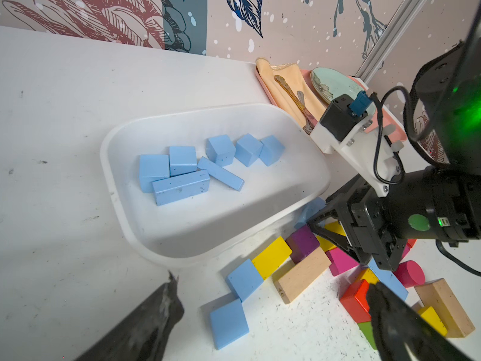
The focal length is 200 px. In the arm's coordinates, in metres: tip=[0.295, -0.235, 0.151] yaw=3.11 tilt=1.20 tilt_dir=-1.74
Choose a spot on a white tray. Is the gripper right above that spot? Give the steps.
White tray: at (179, 233)
Spot straight below the gripper: (223, 324)
Offset right in the picture ≈ -0.059 m
Offset up in the picture ≈ 0.078 m
Picture right, in the arm's axes = (cos(yaw), sin(yaw)) = (cos(3.11), sin(3.11)) = (-1.000, 0.032)
Picture up, in the arm's axes = (-sin(yaw), cos(yaw)) = (-0.032, -1.000)
Move = offset right * picture right + offset up * picture up = -0.059 * (-1.000, 0.032) + 0.078 * (-0.032, -1.000) = (0.057, -0.080) m
New position = tip + move = (0.295, -0.235) + (0.057, -0.080) = (0.352, -0.315) m
Distance to move = sqrt(0.057^2 + (-0.080)^2) = 0.098 m
Lined up (within 0.02 m)? 0.098 >= 0.02, so no
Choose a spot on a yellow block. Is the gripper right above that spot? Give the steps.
Yellow block: at (277, 252)
Spot straight below the gripper: (223, 324)
Offset right in the picture ≈ 0.054 m
Offset up in the picture ≈ 0.070 m
Picture right, in the arm's axes = (cos(yaw), sin(yaw)) = (cos(3.11), sin(3.11)) = (-1.000, 0.032)
Picture up, in the arm's axes = (-sin(yaw), cos(yaw)) = (-0.032, -1.000)
Move = offset right * picture right + offset up * picture up = 0.054 * (-1.000, 0.032) + 0.070 * (-0.032, -1.000) = (-0.056, -0.068) m
New position = tip + move = (0.295, -0.235) + (-0.056, -0.068) = (0.239, -0.303) m
Distance to move = sqrt((-0.056)^2 + (-0.068)^2) = 0.088 m
Lined up (within 0.02 m)? 0.088 >= 0.02, so no
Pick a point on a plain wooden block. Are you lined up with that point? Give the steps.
Plain wooden block: at (435, 294)
Spot straight below the gripper: (223, 324)
Offset right in the picture ≈ 0.278 m
Offset up in the picture ≈ 0.041 m
Picture right, in the arm's axes = (cos(yaw), sin(yaw)) = (cos(3.11), sin(3.11)) = (-1.000, 0.032)
Picture up, in the arm's axes = (-sin(yaw), cos(yaw)) = (-0.032, -1.000)
Move = offset right * picture right + offset up * picture up = 0.278 * (-1.000, 0.032) + 0.041 * (-0.032, -1.000) = (-0.279, -0.032) m
New position = tip + move = (0.295, -0.235) + (-0.279, -0.032) = (0.016, -0.267) m
Distance to move = sqrt((-0.279)^2 + (-0.032)^2) = 0.281 m
Lined up (within 0.02 m)? 0.281 >= 0.02, so no
